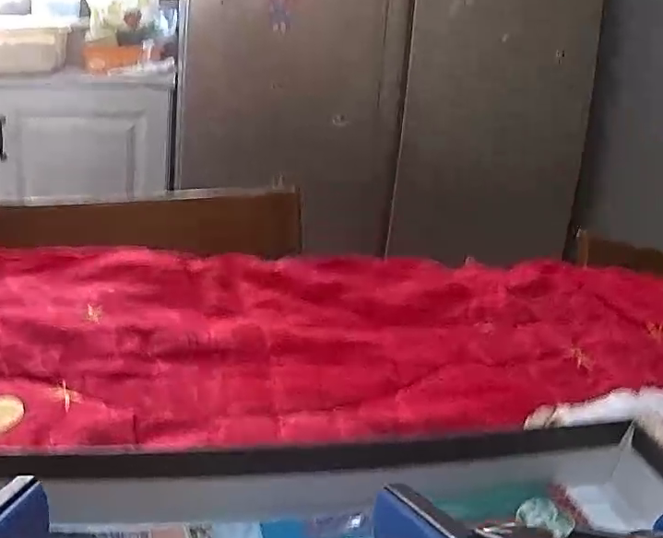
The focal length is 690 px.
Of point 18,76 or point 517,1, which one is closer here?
point 517,1

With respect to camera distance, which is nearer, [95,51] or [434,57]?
[434,57]

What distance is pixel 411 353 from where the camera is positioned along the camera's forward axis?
1.492 feet

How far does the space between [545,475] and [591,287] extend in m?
0.335

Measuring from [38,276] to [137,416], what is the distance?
0.620ft

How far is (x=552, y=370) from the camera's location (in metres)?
0.455

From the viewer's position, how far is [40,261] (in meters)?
0.502

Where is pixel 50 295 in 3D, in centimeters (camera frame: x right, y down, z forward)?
(-19.7, 1.7, 45.5)

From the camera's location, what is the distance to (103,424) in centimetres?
33.4

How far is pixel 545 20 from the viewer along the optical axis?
55.36 inches

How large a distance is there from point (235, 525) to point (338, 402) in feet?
0.427

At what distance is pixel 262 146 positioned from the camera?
1.370 metres

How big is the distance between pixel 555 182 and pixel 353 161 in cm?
49.5

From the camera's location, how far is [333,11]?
1.306 metres

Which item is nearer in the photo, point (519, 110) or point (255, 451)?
point (255, 451)

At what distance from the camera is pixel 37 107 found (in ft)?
5.147

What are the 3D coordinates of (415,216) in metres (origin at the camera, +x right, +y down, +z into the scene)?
(0.184, -0.116, 1.487)

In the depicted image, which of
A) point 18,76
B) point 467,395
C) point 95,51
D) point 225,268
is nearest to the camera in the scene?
point 467,395

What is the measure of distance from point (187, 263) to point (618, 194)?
126.1 centimetres

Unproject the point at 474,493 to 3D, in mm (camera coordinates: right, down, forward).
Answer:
(70, 104, 309)

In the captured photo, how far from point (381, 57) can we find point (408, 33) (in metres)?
0.079

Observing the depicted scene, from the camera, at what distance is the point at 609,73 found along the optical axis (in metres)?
1.498

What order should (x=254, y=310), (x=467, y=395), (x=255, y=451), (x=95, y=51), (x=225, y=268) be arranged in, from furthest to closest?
(x=95, y=51)
(x=225, y=268)
(x=254, y=310)
(x=467, y=395)
(x=255, y=451)
